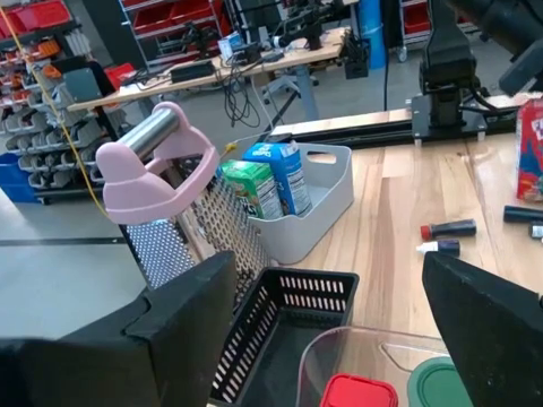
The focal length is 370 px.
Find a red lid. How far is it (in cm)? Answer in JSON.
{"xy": [353, 390], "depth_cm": 24.2}
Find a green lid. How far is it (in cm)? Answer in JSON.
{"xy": [436, 388], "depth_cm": 20.7}
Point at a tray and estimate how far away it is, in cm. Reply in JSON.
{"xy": [298, 303], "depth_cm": 41.8}
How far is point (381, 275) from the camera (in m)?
0.438
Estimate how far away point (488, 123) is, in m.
0.646
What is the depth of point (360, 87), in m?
3.560
